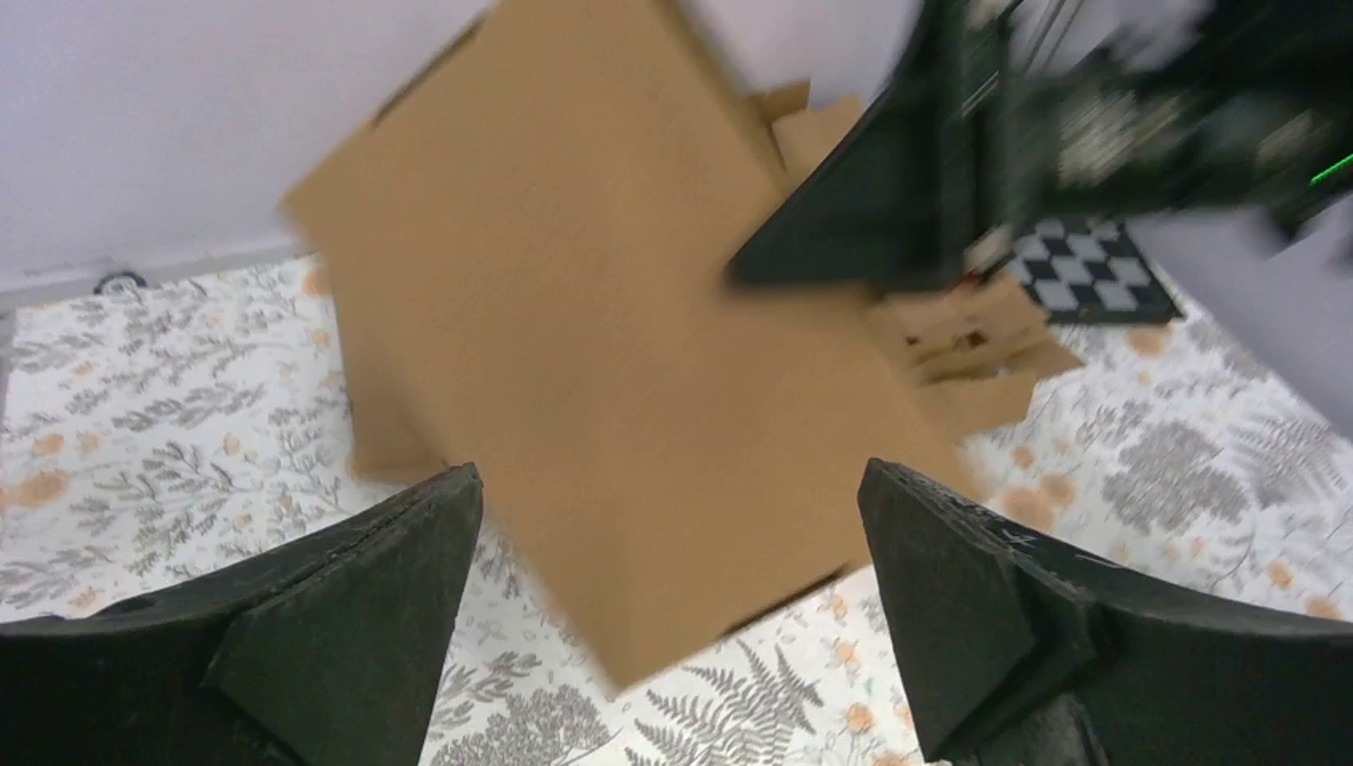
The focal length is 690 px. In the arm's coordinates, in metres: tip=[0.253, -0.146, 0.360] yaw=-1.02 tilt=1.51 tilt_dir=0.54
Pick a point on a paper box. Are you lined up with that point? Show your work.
Paper box: at (669, 410)
Going straight down, the gripper lands at: (622, 689)
Offset right in the image ≈ 0.009 m
Offset up in the image ≈ 0.086 m
Image right, in the arm's axes = (cos(yaw), sin(yaw)) = (cos(-1.02), sin(-1.02)) = (0.523, -0.852)
Image up, in the arm's axes = (-sin(yaw), cos(yaw)) = (0.852, 0.523)
Move = offset right * image right + offset up * image up = 0.009 * (0.523, -0.852) + 0.086 * (0.852, 0.523) = (0.078, 0.037) m
Target = tip + move = (0.253, -0.146) + (0.078, 0.037) = (0.331, -0.109) m
Distance to move = sqrt(0.078^2 + 0.037^2) = 0.086 m
Lined up (within 0.02 m)? 0.086 >= 0.02, so no
